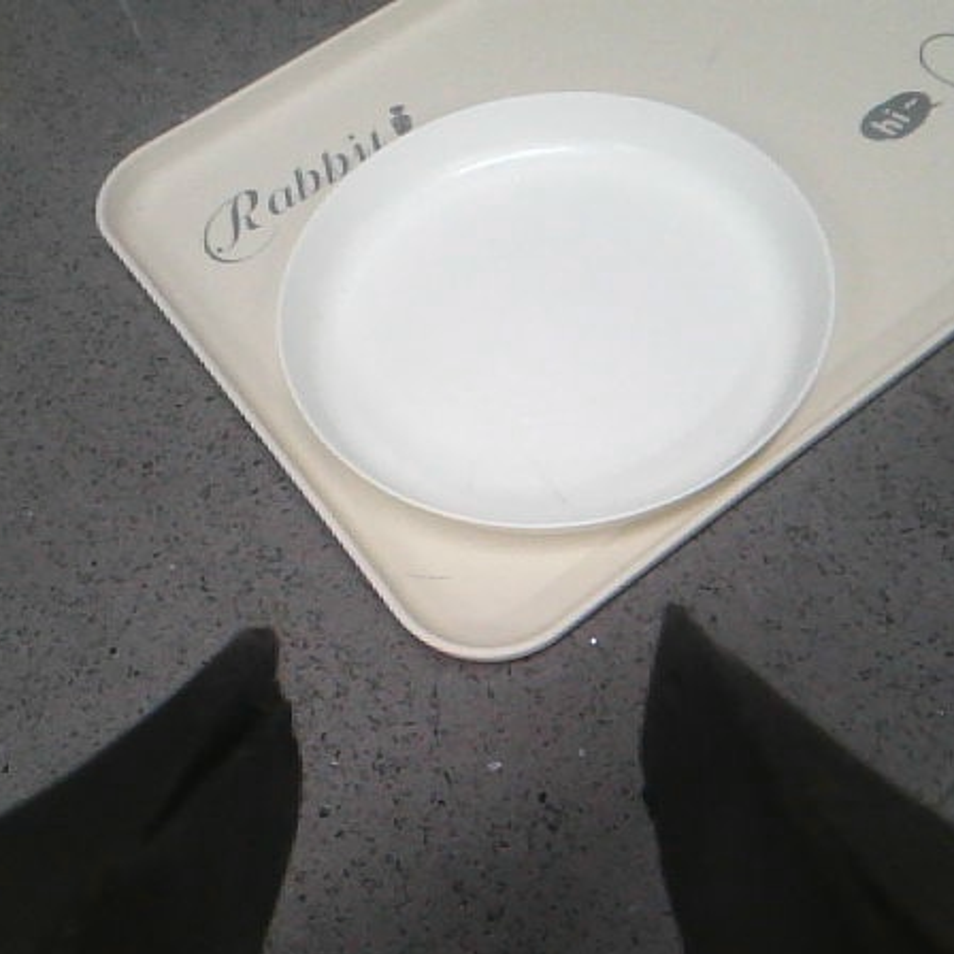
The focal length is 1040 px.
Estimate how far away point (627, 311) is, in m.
0.356
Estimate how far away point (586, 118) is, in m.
0.393
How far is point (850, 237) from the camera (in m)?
0.363
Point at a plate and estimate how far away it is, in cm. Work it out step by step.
Position in the image: (558, 307)
Edges: (280, 311), (833, 311)
Size in the image = 833 − 280 = 553 px
Physical size ≈ 18.1 cm
Depth = focal length × physical size / size in the image = 1040 × 18.1 / 553 = 34.0 cm
